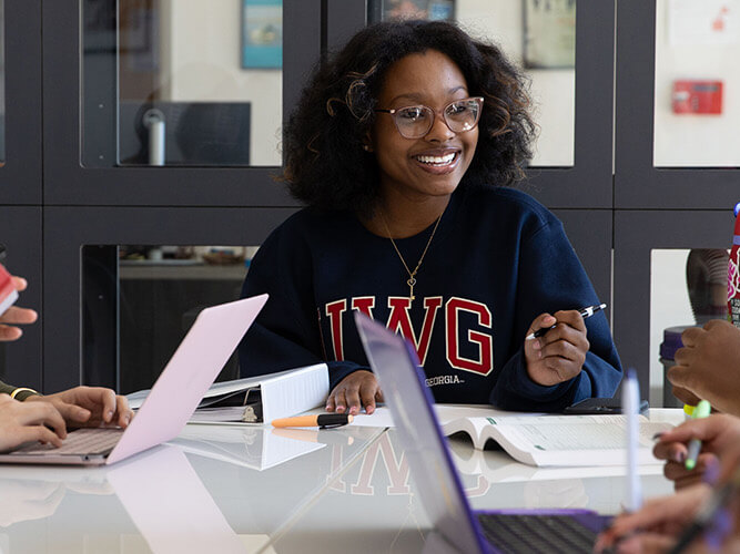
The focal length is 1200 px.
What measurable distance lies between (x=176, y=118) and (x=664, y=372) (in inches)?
52.7

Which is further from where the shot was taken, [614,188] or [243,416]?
[614,188]

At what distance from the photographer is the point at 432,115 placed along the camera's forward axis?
2.16m

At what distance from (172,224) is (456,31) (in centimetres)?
94

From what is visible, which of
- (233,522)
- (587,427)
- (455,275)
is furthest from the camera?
(455,275)

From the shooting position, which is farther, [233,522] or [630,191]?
[630,191]

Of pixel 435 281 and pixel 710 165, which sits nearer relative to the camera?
pixel 435 281

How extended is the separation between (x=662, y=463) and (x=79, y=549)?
0.67m

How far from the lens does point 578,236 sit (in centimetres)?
286

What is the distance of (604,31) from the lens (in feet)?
9.20

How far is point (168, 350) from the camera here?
3026 mm

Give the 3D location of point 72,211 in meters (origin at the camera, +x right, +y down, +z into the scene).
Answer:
(-0.72, -0.16, 2.85)

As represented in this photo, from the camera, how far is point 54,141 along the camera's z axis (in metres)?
2.82

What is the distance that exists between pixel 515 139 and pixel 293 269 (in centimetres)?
49

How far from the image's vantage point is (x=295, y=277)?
220 centimetres

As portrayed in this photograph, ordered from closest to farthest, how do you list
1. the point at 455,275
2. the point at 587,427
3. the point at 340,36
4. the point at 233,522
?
the point at 233,522, the point at 587,427, the point at 455,275, the point at 340,36

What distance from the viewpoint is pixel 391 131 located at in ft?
7.18

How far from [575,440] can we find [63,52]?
1788mm

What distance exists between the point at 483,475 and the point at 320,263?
913 millimetres

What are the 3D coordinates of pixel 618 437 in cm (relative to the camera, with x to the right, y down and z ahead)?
(30, 19, 151)

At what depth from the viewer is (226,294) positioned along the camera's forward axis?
2969 millimetres

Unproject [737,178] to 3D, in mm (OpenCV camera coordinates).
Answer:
(827, -223, 2866)

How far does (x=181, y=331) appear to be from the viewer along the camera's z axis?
118 inches
